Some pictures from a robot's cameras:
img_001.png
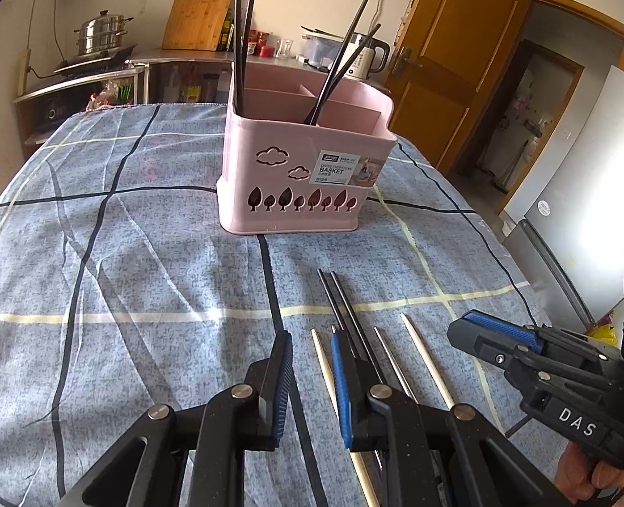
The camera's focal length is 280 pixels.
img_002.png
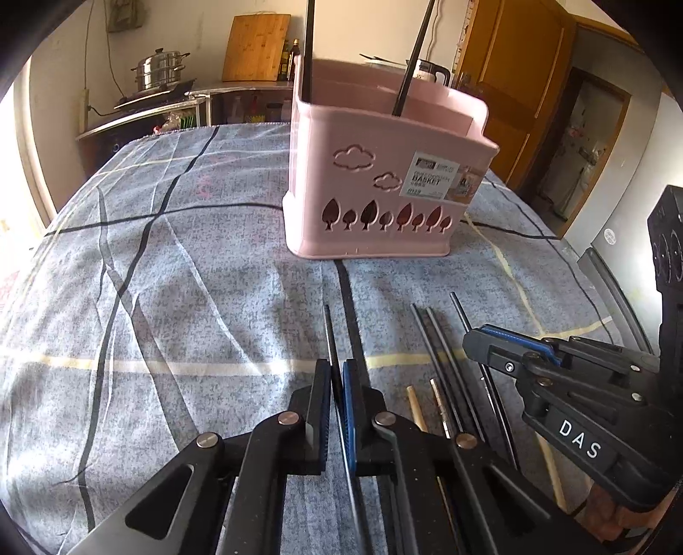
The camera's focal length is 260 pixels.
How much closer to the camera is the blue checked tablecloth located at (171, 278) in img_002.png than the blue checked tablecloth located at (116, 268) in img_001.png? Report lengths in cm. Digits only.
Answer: 2.6
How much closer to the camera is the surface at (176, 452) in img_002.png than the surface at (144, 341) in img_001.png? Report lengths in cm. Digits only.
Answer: 5.9
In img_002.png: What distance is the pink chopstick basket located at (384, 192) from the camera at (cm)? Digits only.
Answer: 16.4
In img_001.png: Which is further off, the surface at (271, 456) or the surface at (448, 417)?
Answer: surface at (271, 456)
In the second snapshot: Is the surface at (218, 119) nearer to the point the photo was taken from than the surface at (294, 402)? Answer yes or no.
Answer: No.
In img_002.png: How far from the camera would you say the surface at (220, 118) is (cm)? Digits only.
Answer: 99.1
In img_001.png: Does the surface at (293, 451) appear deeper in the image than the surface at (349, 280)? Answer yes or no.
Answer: No.
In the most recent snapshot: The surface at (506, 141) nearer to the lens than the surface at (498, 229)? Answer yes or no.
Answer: No.
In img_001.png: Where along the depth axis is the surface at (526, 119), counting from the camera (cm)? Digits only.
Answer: 247.3
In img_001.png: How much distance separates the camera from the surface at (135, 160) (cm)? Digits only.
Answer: 28.0
